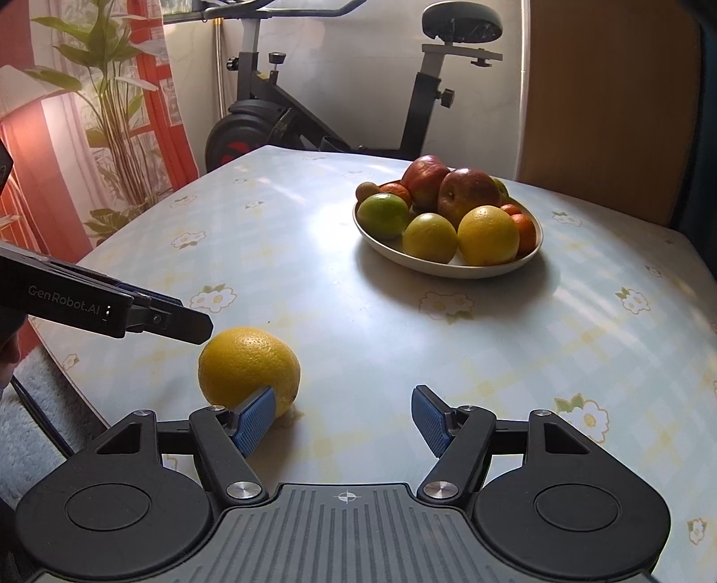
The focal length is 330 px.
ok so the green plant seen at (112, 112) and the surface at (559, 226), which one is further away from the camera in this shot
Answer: The green plant seen at (112, 112)
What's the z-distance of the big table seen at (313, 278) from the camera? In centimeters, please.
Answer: 29.8 centimetres
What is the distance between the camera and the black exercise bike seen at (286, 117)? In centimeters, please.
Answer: 89.3 centimetres
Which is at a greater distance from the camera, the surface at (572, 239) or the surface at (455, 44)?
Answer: The surface at (455, 44)
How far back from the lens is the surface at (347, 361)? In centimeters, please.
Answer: 22.7 centimetres
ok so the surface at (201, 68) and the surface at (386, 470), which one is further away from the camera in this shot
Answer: The surface at (201, 68)
